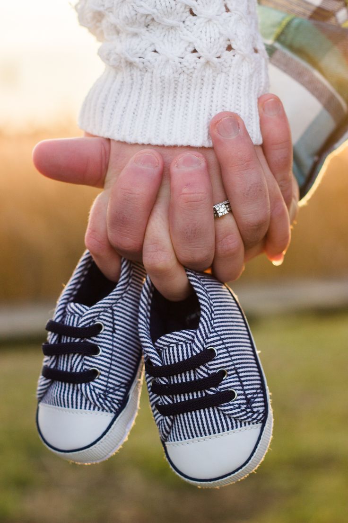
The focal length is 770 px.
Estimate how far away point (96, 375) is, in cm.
35.4
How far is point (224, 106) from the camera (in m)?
0.34
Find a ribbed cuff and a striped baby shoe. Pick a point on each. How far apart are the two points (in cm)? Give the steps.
Ribbed cuff: pixel (174, 102), depth ≈ 34.5 cm
Striped baby shoe: pixel (204, 383), depth ≈ 34.0 cm
Gap across the image ≈ 12.6 cm
Depth gap = 34.5 - 34.0 = 0.5 cm
Straight-line distance = √(gap across the image² + depth gap²) = √(12.6² + 0.5²) = 12.6 cm
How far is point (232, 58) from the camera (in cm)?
34.2
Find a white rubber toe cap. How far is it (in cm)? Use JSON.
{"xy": [213, 453], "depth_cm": 33.7}
